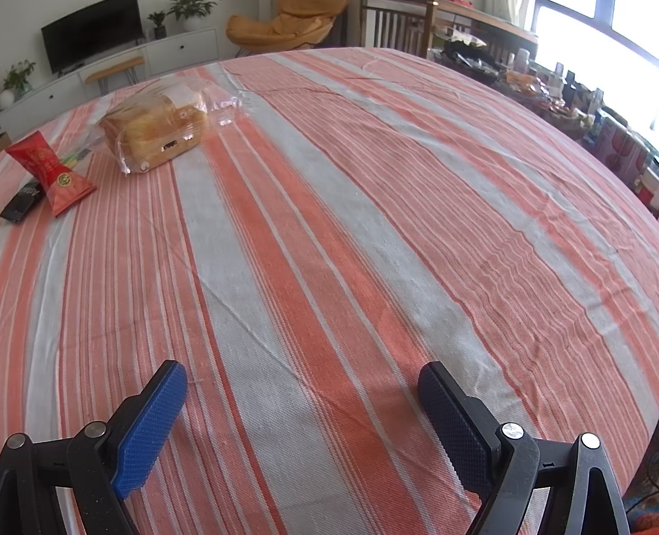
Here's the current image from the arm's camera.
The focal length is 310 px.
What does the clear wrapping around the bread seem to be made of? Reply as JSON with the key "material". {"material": "plastic"}
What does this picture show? Two gripper fingers reach over a table with a red and white striped cloth, with packaged bread and a small red packet on it and a living room behind.
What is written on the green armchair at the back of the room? The armchair is tan, not green, and no writing is visible on it.
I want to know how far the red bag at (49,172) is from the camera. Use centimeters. 16.5 centimeters
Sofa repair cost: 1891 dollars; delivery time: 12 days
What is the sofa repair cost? 1891 dollars
